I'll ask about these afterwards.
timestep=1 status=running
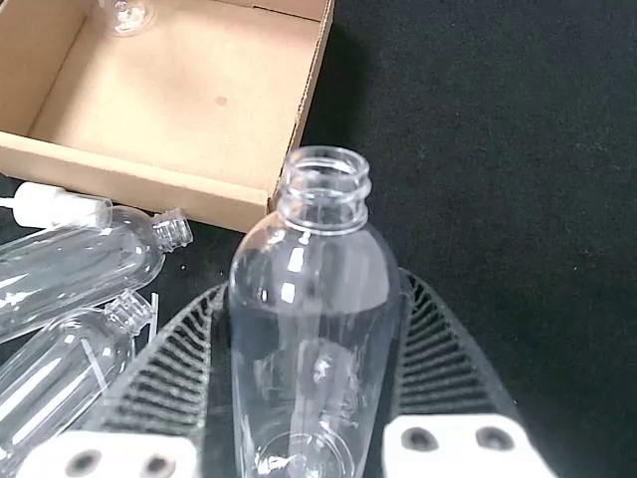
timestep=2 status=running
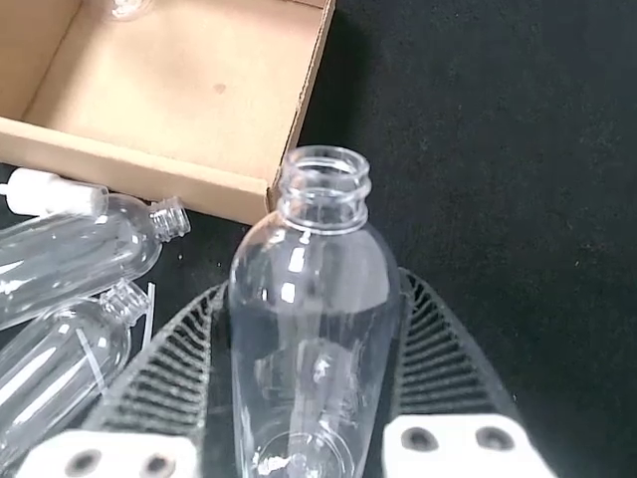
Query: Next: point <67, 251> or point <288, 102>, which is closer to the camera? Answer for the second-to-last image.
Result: point <67, 251>
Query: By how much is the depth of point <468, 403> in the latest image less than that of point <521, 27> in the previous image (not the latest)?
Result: 7.8 inches
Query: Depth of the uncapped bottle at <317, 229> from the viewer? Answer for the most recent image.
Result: 4.5 inches
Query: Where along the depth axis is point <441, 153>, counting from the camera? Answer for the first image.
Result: 10.1 inches
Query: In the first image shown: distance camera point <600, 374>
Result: 8.6 inches
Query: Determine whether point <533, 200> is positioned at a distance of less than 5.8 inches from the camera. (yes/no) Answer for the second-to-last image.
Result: no
